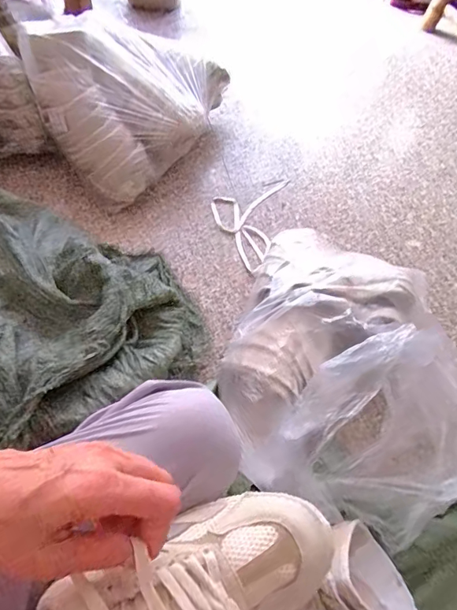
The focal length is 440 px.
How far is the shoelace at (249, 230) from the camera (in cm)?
111.5
